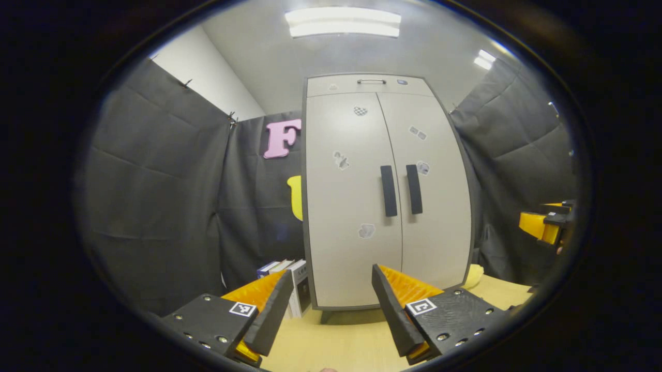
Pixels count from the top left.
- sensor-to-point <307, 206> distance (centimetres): 45
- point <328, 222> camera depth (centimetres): 43
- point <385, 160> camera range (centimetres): 44
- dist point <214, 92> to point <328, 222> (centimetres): 180
